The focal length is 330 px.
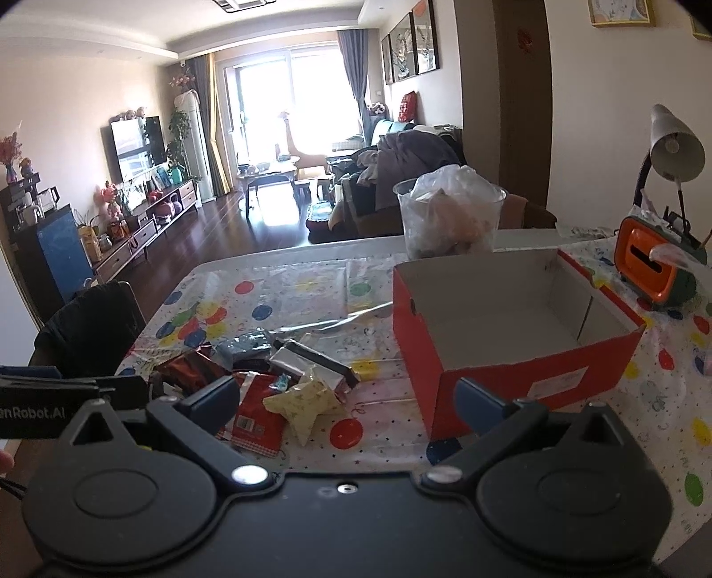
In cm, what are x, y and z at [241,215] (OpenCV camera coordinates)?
(-129.9, -106.2, 375.4)

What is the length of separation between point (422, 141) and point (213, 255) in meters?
2.052

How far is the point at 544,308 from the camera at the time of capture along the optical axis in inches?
19.34

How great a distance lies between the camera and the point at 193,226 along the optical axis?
3651 mm

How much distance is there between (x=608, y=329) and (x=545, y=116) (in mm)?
2338

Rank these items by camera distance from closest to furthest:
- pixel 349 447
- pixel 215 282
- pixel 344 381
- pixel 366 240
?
pixel 349 447 < pixel 344 381 < pixel 215 282 < pixel 366 240

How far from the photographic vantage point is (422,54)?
7.229ft

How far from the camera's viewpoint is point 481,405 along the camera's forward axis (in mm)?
97

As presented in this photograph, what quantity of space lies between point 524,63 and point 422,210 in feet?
7.097

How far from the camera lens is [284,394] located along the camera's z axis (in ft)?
1.111

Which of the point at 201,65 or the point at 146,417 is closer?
the point at 146,417

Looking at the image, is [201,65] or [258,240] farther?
[201,65]

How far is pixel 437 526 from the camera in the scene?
0.044 meters

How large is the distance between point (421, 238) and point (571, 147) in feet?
3.005

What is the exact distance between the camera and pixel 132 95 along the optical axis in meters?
2.691

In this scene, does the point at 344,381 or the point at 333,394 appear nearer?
the point at 333,394

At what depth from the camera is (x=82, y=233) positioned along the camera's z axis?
191.8 cm

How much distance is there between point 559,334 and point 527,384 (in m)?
0.217

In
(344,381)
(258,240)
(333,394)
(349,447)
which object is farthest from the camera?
(258,240)

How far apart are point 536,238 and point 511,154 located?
1.718 metres

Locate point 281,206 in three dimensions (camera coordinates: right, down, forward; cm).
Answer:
(-82.7, -117.0, 382.2)

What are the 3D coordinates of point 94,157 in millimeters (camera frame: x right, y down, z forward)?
(-2469, -1414, 2259)

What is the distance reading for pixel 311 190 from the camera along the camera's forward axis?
4120 mm
